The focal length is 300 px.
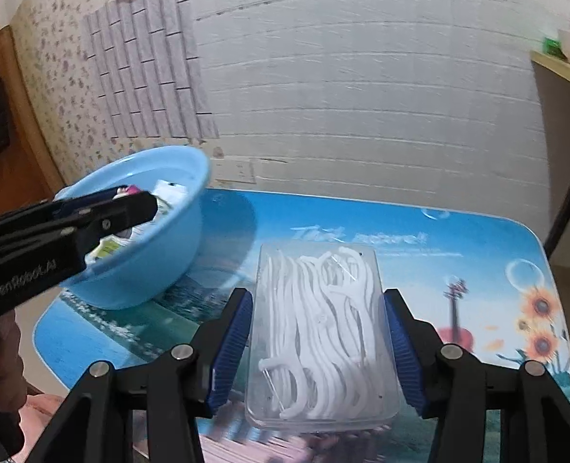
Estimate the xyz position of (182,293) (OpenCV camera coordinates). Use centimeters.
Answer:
(-11.0, 6.7, 30.1)

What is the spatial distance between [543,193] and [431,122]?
404mm

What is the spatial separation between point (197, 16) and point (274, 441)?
949 mm

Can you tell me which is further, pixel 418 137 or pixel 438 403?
pixel 418 137

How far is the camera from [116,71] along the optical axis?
91.4 cm

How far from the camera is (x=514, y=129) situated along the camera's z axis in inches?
21.17

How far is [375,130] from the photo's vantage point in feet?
2.35

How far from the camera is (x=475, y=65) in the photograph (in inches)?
19.37

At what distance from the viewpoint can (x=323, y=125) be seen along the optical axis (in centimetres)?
77.1

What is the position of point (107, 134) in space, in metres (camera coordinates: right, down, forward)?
(-0.868, -0.449, 1.182)

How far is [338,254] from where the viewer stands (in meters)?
0.12

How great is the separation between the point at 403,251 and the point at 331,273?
8.26 inches

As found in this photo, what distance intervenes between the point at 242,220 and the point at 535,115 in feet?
2.35

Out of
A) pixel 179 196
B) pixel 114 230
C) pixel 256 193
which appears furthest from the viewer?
pixel 256 193

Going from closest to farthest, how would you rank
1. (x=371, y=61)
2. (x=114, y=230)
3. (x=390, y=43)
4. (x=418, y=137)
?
(x=114, y=230) → (x=390, y=43) → (x=371, y=61) → (x=418, y=137)

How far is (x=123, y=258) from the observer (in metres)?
0.21

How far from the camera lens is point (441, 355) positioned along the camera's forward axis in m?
0.07

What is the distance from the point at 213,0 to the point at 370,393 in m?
0.90

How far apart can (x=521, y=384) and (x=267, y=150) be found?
0.91 meters

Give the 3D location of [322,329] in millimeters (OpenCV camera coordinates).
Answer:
(13, 37, 106)

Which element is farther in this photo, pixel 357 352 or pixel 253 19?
pixel 253 19

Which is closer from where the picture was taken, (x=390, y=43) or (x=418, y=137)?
(x=390, y=43)

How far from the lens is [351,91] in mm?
671
